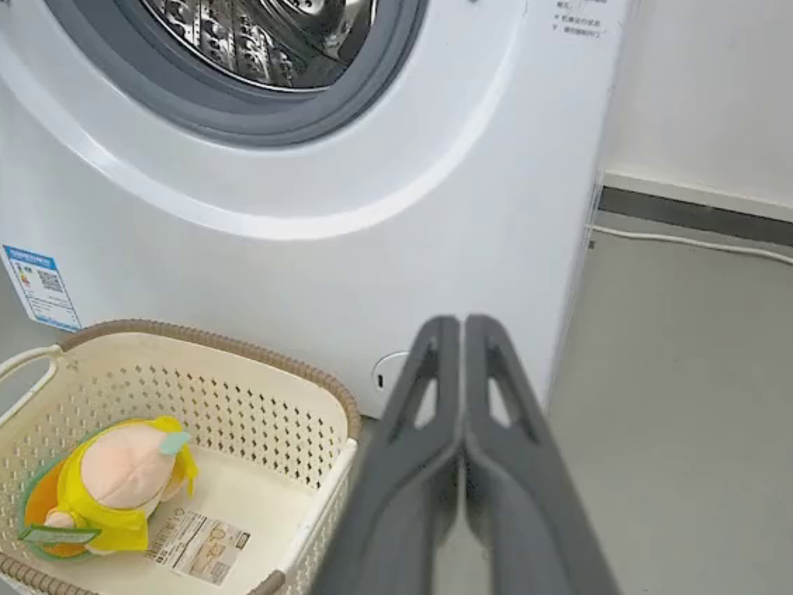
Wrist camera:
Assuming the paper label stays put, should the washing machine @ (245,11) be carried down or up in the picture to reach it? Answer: Down.
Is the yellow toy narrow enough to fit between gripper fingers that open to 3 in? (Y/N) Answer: N.
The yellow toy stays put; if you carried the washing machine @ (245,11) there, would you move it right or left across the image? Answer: Left.
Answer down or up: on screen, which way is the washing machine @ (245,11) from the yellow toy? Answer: Up.
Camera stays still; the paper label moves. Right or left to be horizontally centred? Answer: Right.
